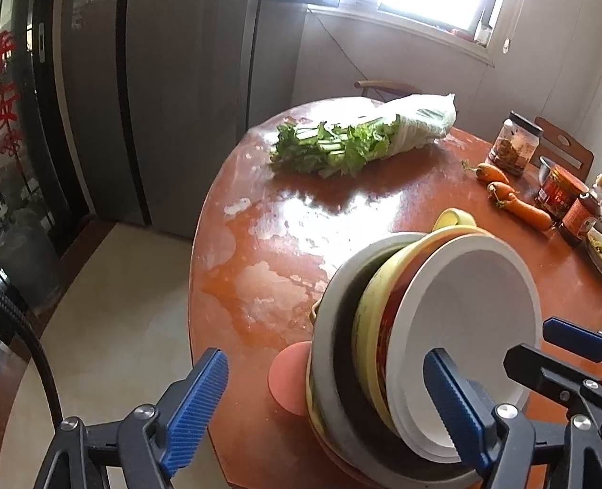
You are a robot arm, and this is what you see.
In this photo, does pixel <187, 425> lie less than 200 mm from the point the shot was taken from? Format: JSON
Answer: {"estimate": true}
How far is pixel <266, 300> located from the pink disc near <289, 376> (mm)? Format: JSON
Answer: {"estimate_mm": 78}
What's the camera's distance to pixel <500, 76> (mm)? Format: JSON
Answer: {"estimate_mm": 1007}
Compute the depth of the grey plate near <331, 354> in camera coordinates. [mm] Format: JSON
Answer: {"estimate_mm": 113}
I'm wondering how far pixel <140, 383> is from the grey plate near <331, 354>. [mm] Format: JSON
Answer: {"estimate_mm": 1004}
From the camera, how far is the pink disc near <289, 376> (mm)? Format: JSON
Answer: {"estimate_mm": 155}
Distance, pixel <299, 337> to pixel <187, 425> (mm)? Format: JSON
Answer: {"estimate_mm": 136}
